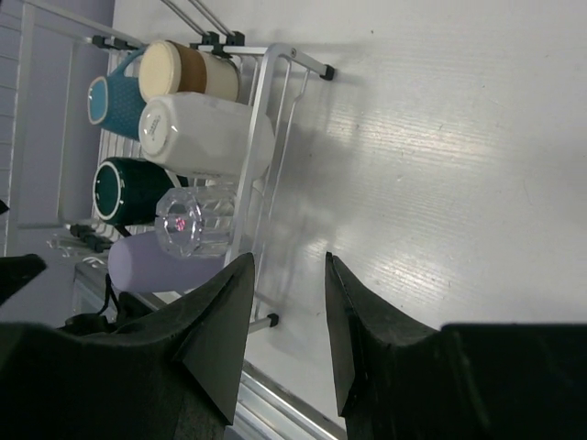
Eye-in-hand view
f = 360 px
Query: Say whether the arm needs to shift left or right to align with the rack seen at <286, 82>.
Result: left
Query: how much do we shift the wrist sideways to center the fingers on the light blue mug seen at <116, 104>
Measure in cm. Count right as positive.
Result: -19.4
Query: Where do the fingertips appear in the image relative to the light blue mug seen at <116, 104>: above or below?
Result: Below.
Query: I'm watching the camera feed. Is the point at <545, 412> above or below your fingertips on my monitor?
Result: Below.
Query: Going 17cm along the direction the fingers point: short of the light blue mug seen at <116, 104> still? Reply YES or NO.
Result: YES.
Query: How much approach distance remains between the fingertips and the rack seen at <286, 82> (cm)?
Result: 27.8
